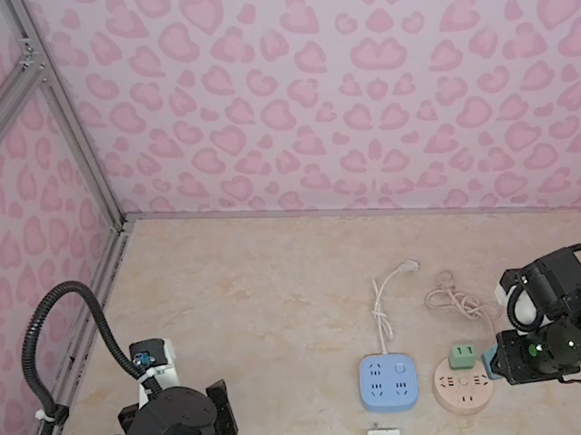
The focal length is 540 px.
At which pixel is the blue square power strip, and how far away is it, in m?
(389, 382), 0.933 m
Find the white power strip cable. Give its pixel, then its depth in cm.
(411, 266), 111.2 cm
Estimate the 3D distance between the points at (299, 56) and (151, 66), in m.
0.273
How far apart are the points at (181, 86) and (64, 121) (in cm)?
23.8
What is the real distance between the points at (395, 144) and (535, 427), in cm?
60.7
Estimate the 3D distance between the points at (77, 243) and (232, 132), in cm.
39.8
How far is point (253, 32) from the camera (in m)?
0.948
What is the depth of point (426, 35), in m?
0.957
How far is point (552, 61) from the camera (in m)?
0.994
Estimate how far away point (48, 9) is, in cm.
91.3
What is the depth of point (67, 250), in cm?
109.0
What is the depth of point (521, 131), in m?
1.110
